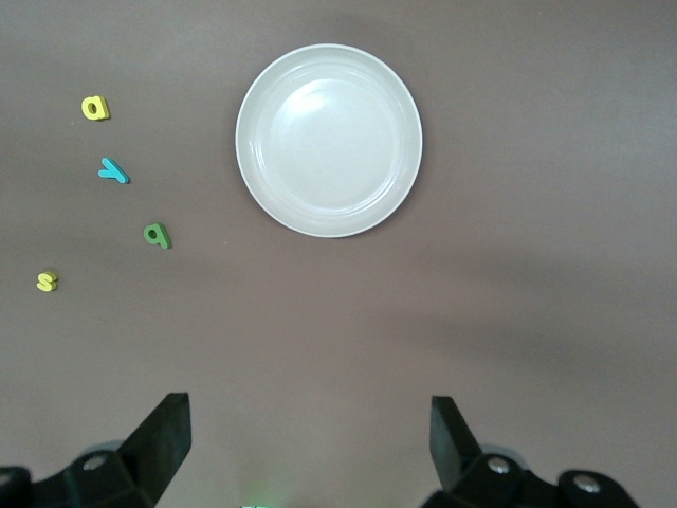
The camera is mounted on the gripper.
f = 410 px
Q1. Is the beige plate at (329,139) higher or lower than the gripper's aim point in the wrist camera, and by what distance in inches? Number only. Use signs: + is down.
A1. -6.0

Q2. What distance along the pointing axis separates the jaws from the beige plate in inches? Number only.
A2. 12.0

